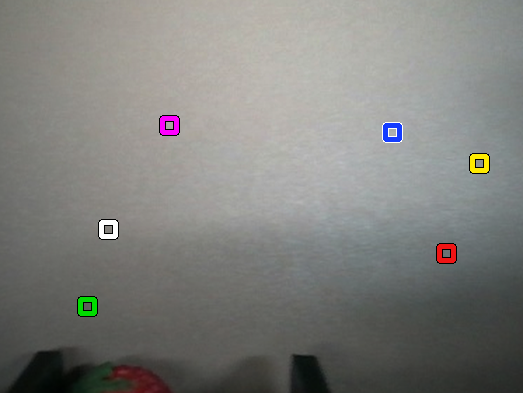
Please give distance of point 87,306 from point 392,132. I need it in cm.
11.4 cm
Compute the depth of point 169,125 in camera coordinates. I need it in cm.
16.9 cm
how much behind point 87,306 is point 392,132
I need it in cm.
3.5 cm
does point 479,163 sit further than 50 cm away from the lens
no
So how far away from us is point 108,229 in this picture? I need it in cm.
15.9 cm
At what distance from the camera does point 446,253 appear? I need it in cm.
18.8 cm
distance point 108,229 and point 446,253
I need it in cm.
11.1 cm
